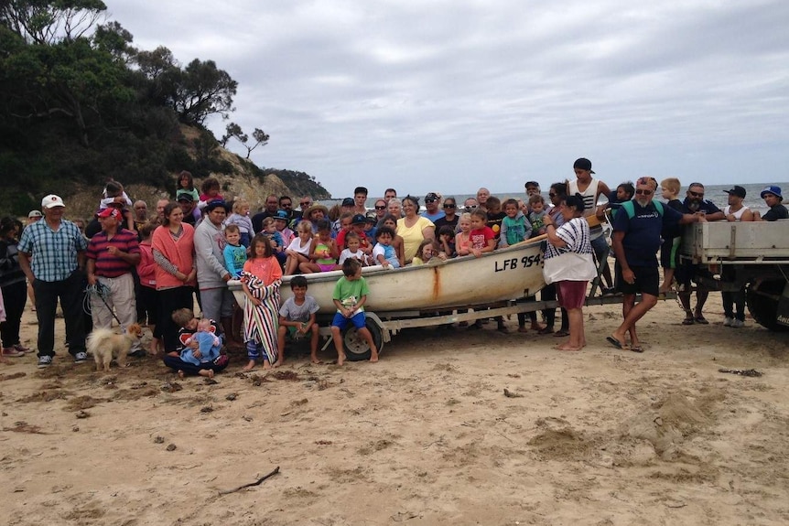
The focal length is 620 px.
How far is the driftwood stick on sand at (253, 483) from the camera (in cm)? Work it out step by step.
Endpoints: (219, 495), (280, 467)
Real size ≈ 37.6 cm
Apparent size = √((280 - 219)² + (495 - 467)²) = 67 px
Depth = focal length × real size / apparent size = 620 × 37.6 / 67 = 347.9 cm
